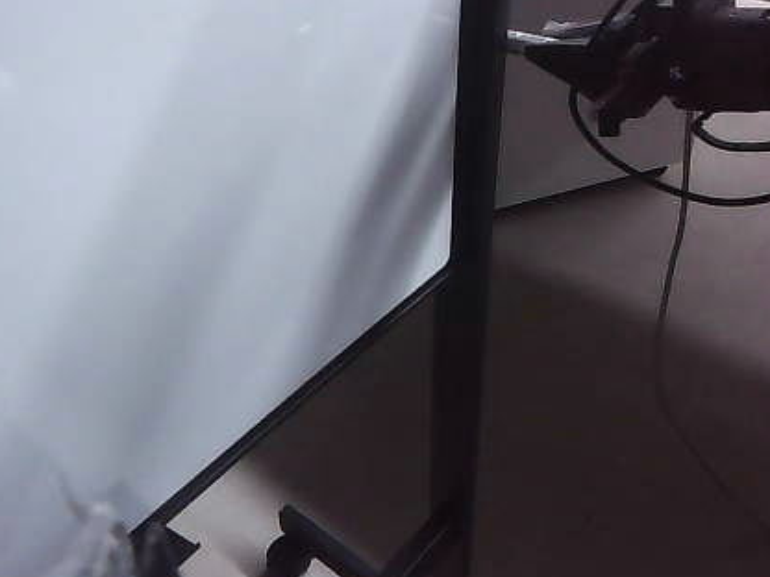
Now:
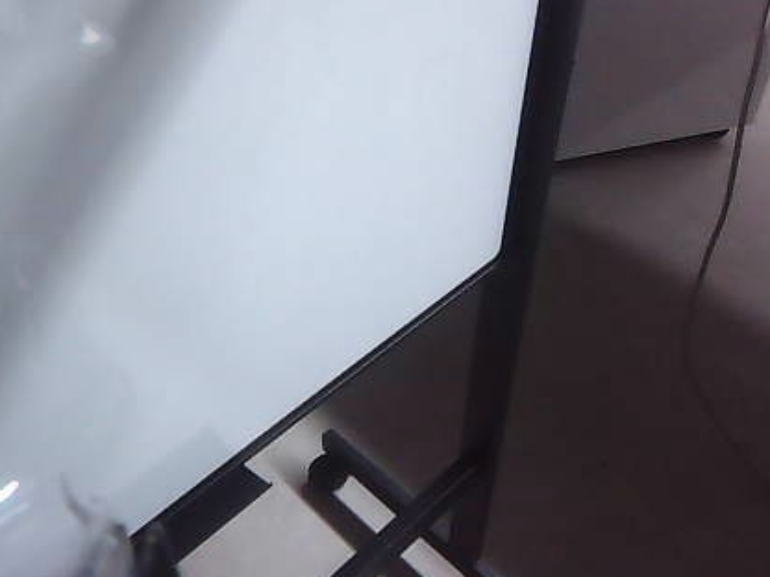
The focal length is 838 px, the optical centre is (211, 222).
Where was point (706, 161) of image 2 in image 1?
[649, 201]
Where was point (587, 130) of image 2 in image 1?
[523, 175]
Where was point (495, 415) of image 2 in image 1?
[464, 460]
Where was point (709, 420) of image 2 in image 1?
[691, 462]
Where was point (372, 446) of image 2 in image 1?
[333, 521]
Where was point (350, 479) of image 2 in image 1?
[313, 562]
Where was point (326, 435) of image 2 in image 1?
[283, 513]
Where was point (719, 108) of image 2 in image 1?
[653, 145]
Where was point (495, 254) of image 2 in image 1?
[447, 258]
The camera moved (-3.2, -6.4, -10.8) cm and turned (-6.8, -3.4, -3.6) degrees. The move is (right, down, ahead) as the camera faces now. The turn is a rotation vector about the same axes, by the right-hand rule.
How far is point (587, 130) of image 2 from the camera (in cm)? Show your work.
In image 1: (523, 175)
Lens distortion: small
Corrected for the turn = (523, 175) rotated by (6.8, 3.4, 3.6) degrees = (591, 94)
Disparity in y = 94 - 130 = -36 px
Pixels from centre = 94 - 222 = -128 px
Depth = (focal length * move down - pixels from centre * move ahead) / disparity = (838 * (-6.4) - (-128) * (-10.8)) / (-36) = (-5363.2 - 1382.4) / (-36) = -6745.6 / (-36) = 187.4 cm
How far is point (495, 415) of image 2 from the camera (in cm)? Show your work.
In image 1: (464, 460)
Lens distortion: small
Corrected for the turn = (464, 460) rotated by (6.8, 3.4, 3.6) degrees = (499, 376)
Disparity in y = 376 - 415 = -39 px
Pixels from centre = 376 - 222 = 154 px
Depth = (focal length * move down - pixels from centre * move ahead) / disparity = (838 * (-6.4) - 154 * (-10.8)) / (-39) = (-5363.2 - (-1663.2)) / (-39) = -3700 / (-39) = 94.9 cm
